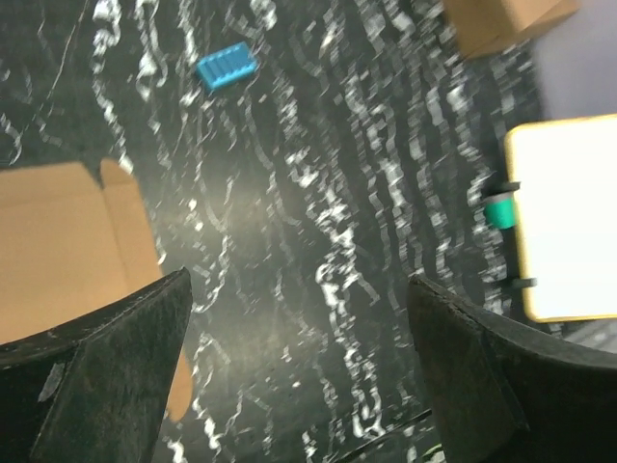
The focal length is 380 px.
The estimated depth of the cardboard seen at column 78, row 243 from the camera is 32.5 cm.
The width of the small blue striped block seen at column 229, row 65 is 3.5 cm.
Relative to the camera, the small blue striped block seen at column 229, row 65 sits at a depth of 39.6 cm.
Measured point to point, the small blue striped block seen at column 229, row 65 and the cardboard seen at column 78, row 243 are 23.1 cm apart.
